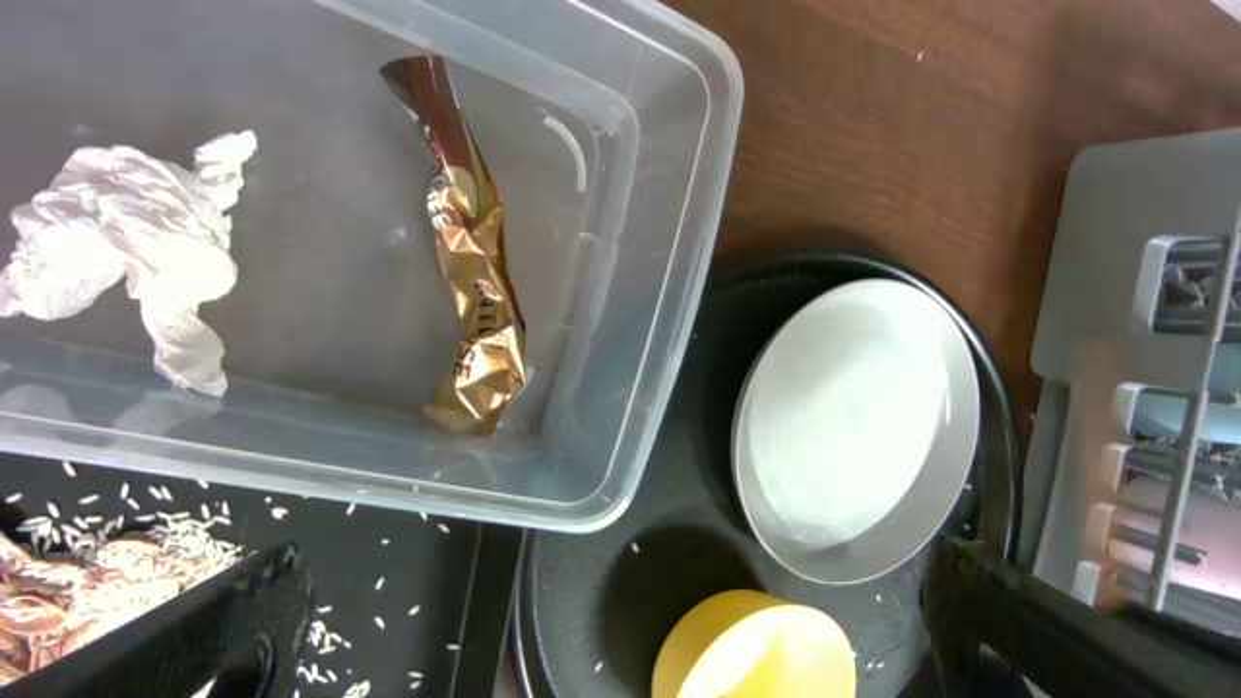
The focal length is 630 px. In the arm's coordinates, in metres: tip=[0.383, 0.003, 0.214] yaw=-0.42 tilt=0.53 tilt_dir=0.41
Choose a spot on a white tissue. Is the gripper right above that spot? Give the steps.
White tissue: pixel (127, 220)
Spot straight below the gripper: (454, 393)
Gap right in the picture ≈ -0.111 m
Gap up in the picture ≈ 0.067 m
Picture right, in the arm's axes = (cos(yaw), sin(yaw)) = (cos(-0.42), sin(-0.42)) = (0.913, -0.408)
Picture up, in the arm's axes = (-sin(yaw), cos(yaw)) = (0.408, 0.913)
Move = gap right × picture right + gap up × picture up = -0.111 × (0.913, -0.408) + 0.067 × (0.408, 0.913) = (-0.074, 0.106) m
Target = tip + move = (0.383, 0.003) + (-0.074, 0.106) = (0.309, 0.109) m
Length of the move = √((-0.074)² + 0.106²) = 0.129 m
Lined up (within 0.02 m)? 0.129 ≥ 0.02, so no
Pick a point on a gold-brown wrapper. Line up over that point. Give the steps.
Gold-brown wrapper: pixel (485, 380)
Spot straight below the gripper: (454, 393)
Gap right in the picture ≈ 0.013 m
Gap up in the picture ≈ 0.006 m
Picture right, in the arm's axes = (cos(yaw), sin(yaw)) = (cos(-0.42), sin(-0.42)) = (0.913, -0.408)
Picture up, in the arm's axes = (-sin(yaw), cos(yaw)) = (0.408, 0.913)
Move = gap right × picture right + gap up × picture up = 0.013 × (0.913, -0.408) + 0.006 × (0.408, 0.913) = (0.014, 0.000) m
Target = tip + move = (0.383, 0.003) + (0.014, 0.000) = (0.397, 0.003) m
Length of the move = √(0.014² + 0.000²) = 0.014 m
Lined up already (within 0.02 m)? 0.014 < 0.02, so yes
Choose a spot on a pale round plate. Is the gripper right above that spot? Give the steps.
Pale round plate: pixel (856, 425)
Spot straight below the gripper: (454, 393)
Gap right in the picture ≈ 0.251 m
Gap up in the picture ≈ -0.035 m
Picture right, in the arm's axes = (cos(yaw), sin(yaw)) = (cos(-0.42), sin(-0.42)) = (0.913, -0.408)
Picture up, in the arm's axes = (-sin(yaw), cos(yaw)) = (0.408, 0.913)
Move = gap right × picture right + gap up × picture up = 0.251 × (0.913, -0.408) + (-0.035) × (0.408, 0.913) = (0.215, -0.134) m
Target = tip + move = (0.383, 0.003) + (0.215, -0.134) = (0.598, -0.131) m
Length of the move = √(0.215² + (-0.134)²) = 0.253 m
Lined up (within 0.02 m)? 0.253 ≥ 0.02, so no
